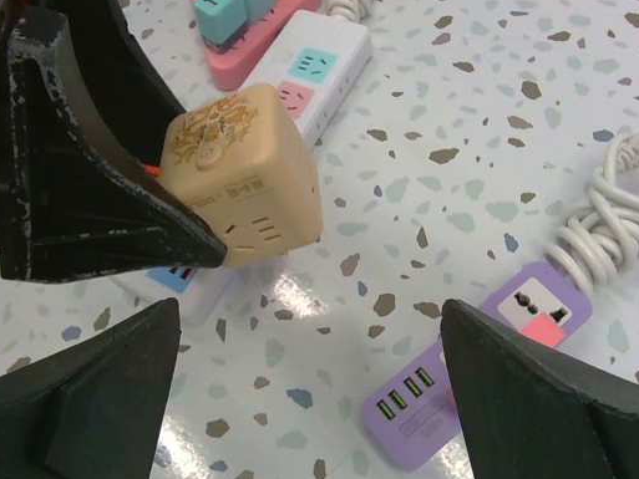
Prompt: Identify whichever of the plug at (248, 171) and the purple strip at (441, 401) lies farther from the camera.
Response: purple strip

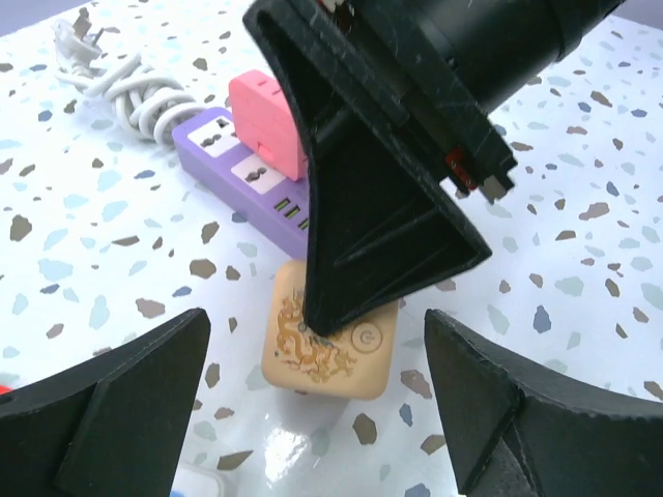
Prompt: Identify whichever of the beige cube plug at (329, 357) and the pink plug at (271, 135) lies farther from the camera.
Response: pink plug

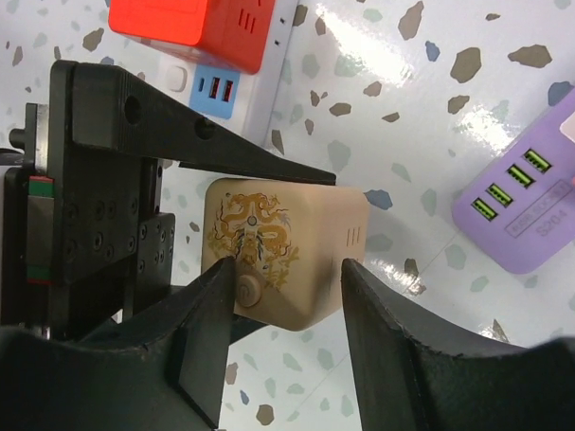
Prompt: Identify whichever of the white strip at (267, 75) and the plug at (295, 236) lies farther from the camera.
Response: white strip

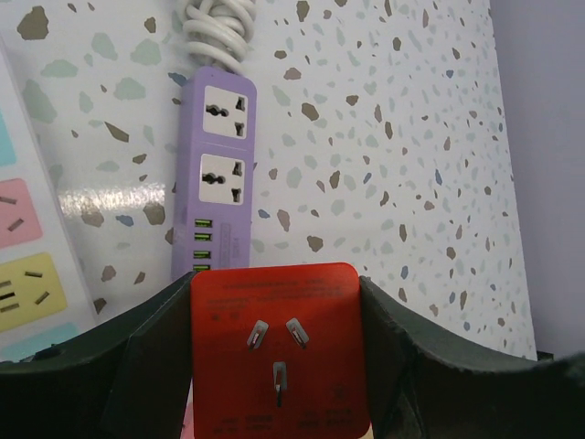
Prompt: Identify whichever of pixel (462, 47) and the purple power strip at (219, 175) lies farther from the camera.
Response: pixel (462, 47)

